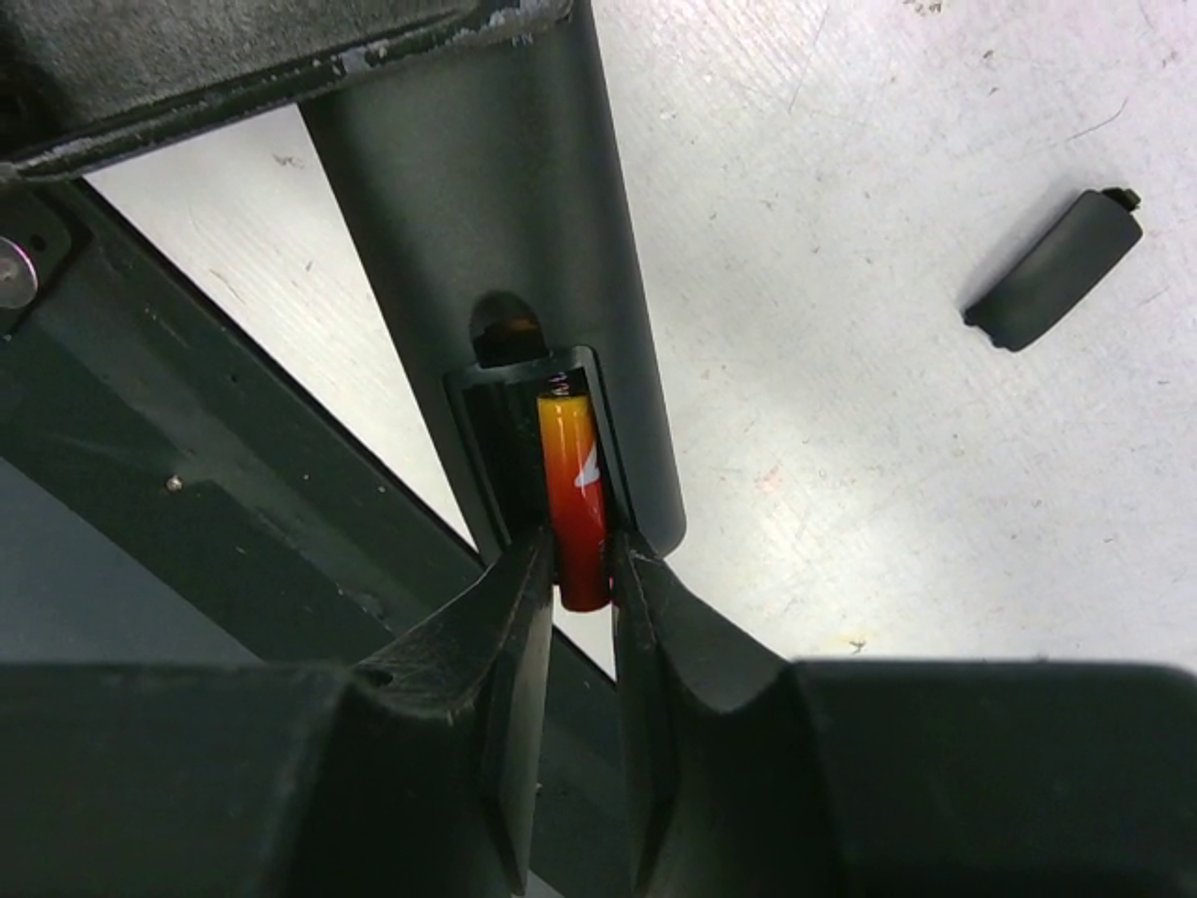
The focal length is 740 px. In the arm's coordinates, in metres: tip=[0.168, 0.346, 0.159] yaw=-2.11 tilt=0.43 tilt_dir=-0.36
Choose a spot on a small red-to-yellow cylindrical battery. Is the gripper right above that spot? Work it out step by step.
Small red-to-yellow cylindrical battery: pixel (573, 470)
Spot straight below the gripper: (580, 539)
Error right in the picture ≈ -0.001 m
Error up in the picture ≈ 0.019 m
Picture right, in the arm's axes = (cos(yaw), sin(yaw)) = (cos(-2.11), sin(-2.11)) = (-0.513, -0.858)
Picture up, in the arm's axes = (-sin(yaw), cos(yaw)) = (0.858, -0.513)
Move = error right · picture right + error up · picture up = -0.001 · (-0.513, -0.858) + 0.019 · (0.858, -0.513) = (0.017, -0.009) m
New position = tip + move = (0.168, 0.346) + (0.017, -0.009) = (0.185, 0.337) m
Distance to move = √(0.017² + (-0.009)²) = 0.019 m
Lined up (within 0.02 m)? 0.019 < 0.02, so yes
